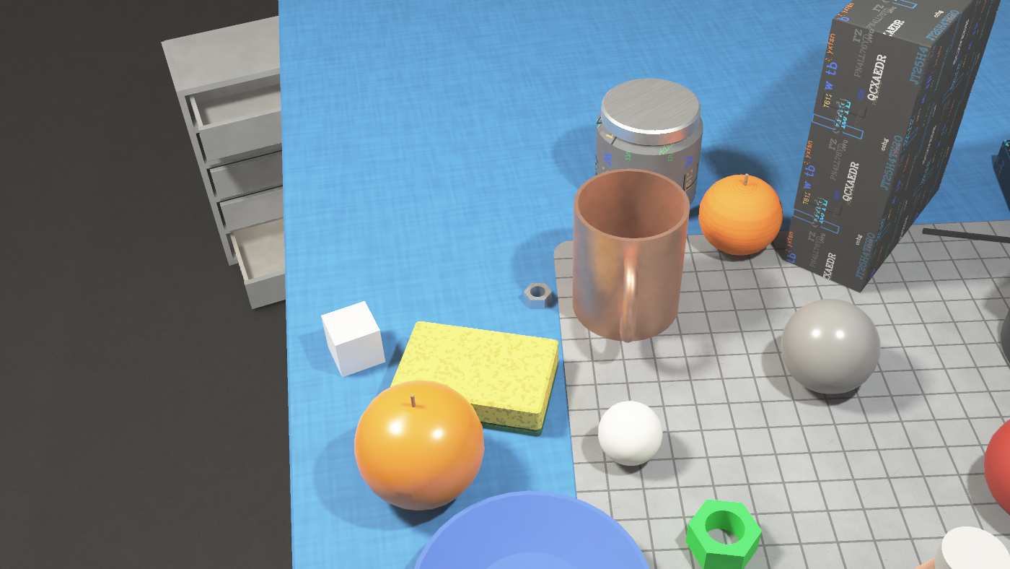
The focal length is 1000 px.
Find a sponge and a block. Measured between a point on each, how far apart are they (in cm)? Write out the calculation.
Sponge: pixel (486, 372), depth ~ 70.5 cm
Block: pixel (353, 339), depth ~ 72.5 cm
Offset across the image ~ 9.9 cm
Depth offset = 72.5 - 70.5 = 2.0 cm
Total distance = sqrt(offset across the image**2 + depth offset**2) = sqrt(9.9**2 + 2.0**2) = 10.1 cm
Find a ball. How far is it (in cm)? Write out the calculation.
Pixel: (630, 433)
Edge pixels: (630, 401), (630, 465)
Size in the image = 465 - 401 = 64 px
Physical size ~ 4.2 cm
Distance = focal length * physical size / size in the image = 1000 * 4.2 / 64 = 65.6 cm
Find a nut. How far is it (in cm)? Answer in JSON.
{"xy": [537, 291], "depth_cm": 79.8}
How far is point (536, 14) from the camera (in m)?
1.136
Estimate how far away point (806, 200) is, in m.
0.768
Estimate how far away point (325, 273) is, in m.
0.829
